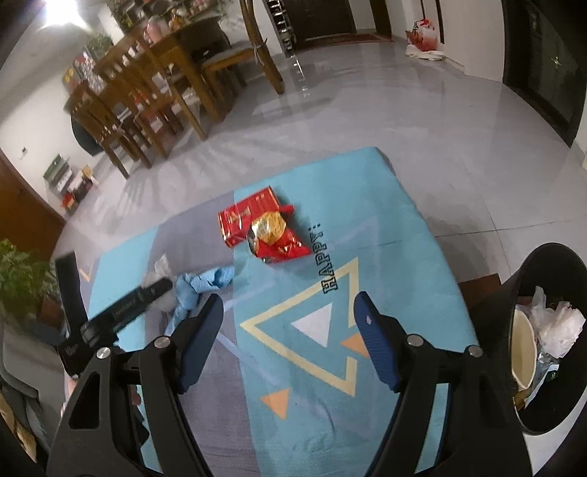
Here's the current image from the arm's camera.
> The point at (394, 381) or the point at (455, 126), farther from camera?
the point at (455, 126)
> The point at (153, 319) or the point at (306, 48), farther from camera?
the point at (306, 48)
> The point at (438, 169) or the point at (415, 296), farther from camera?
the point at (438, 169)
